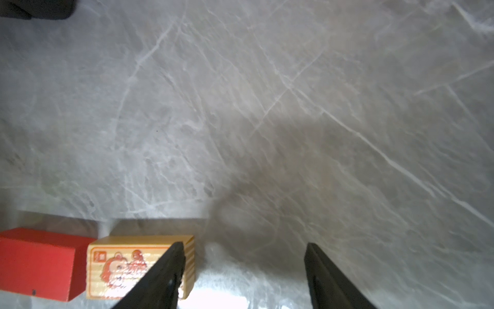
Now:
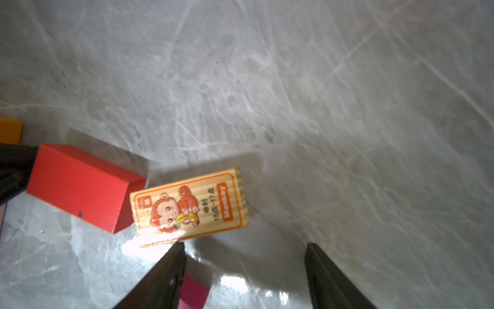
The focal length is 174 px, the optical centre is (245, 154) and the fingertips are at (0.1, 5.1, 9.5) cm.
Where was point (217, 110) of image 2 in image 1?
[161, 173]
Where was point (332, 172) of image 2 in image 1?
[265, 215]
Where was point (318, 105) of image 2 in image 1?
[246, 158]
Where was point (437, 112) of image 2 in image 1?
[342, 152]
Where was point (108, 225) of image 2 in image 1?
[62, 294]
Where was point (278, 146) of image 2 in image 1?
[217, 198]
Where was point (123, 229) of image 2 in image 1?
[78, 294]
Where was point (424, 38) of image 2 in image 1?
[323, 93]
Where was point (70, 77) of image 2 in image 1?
[24, 158]
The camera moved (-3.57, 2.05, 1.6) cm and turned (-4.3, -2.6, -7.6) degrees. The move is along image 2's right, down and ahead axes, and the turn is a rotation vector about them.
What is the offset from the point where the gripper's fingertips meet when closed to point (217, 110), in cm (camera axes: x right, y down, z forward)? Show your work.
Same point in image 1: (161, 173)
Lens distortion: small
Corrected for the turn = (161, 173) rotated by (4.3, 2.6, 7.6) degrees = (170, 149)
Parallax in x = 170 - 217 = -47 px
Pixels from centre = 170 - 245 = -75 px
Depth = (focal length × move right - pixels from centre × move ahead) / parallax = (174 × (-3.57) - (-75) × 1.6) / (-47) = (-621.18 - (-120)) / (-47) = -501.18 / (-47) = 10.7 cm
Right of the camera ≈ -1.7 cm
Down from the camera ≈ -2.5 cm
Offset = (right, down, depth) - fingertips = (-1.7, -2.5, 10.7) - (0.1, 5.1, 9.5) = (-1.8, -7.6, 1.2) cm
If I closed now, would that point be between the fingertips? no
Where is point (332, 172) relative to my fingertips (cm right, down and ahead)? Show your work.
Same point in image 1: (265, 215)
Lens distortion: small
Corrected for the turn = (265, 215) rotated by (4.3, 2.6, 7.6) degrees = (265, 204)
Parallax in x = 265 - 332 = -67 px
Pixels from centre = 265 - 245 = 20 px
Depth = (focal length × move right - pixels from centre × move ahead) / parallax = (174 × (-3.57) - 20 × 1.6) / (-67) = (-621.18 - 32) / (-67) = -653.18 / (-67) = 9.7 cm
Right of the camera = (x - centre x) × depth / focal length = (332 - 245) × 9.7 / 174 = 4.8 cm
Down from the camera = (y - centre y) × depth / focal length = (172 - 154) × 9.7 / 174 = 1.0 cm
Offset = (right, down, depth) - fingertips = (4.8, 1.0, 9.7) - (0.1, 5.1, 9.5) = (4.7, -4.1, 0.2) cm
If I closed now, would that point be between the fingertips? no
